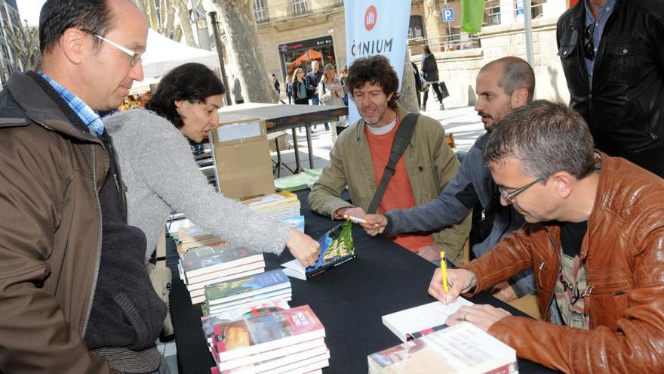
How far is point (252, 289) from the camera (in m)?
1.74
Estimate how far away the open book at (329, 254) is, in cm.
202.1
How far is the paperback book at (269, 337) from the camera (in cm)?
132.7
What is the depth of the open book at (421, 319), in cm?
151.5
